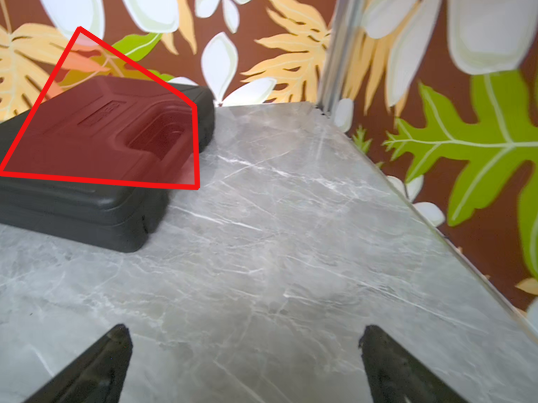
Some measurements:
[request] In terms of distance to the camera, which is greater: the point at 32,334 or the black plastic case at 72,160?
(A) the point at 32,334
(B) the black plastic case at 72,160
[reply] B
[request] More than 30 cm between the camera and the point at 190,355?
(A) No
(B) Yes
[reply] A
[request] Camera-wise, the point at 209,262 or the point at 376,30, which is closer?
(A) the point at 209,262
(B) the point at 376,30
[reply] A
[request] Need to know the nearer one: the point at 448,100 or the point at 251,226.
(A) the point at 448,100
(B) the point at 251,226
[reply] B
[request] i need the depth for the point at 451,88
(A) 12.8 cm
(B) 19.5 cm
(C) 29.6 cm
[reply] C
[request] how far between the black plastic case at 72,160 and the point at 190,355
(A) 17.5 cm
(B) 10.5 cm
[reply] A
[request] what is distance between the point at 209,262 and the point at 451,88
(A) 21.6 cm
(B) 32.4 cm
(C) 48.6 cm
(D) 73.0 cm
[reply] B
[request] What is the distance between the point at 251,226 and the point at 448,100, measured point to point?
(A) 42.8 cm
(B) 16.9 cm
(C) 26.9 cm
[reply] C
